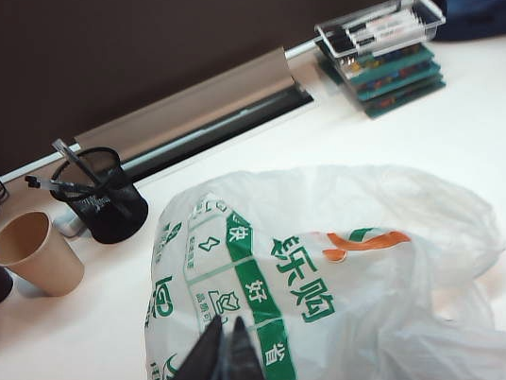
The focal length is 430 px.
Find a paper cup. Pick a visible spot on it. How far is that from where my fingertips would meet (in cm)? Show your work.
Where the fingertips would meet: at (226, 332), depth ≈ 9.5 cm
Paper cup: at (40, 255), depth ≈ 47.8 cm
Forward = object depth - fingertip depth = 47.8 - 9.5 = 38.3 cm
Right of the fingertips ≈ -24.4 cm
Down from the fingertips ≈ 6.7 cm
Straight-line distance = √(forward² + right² + down²) = √(38.3² + (-24.4)² + 6.7²) = 45.9 cm
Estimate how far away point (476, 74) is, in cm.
65.1
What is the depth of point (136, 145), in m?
0.719
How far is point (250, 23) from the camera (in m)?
0.704
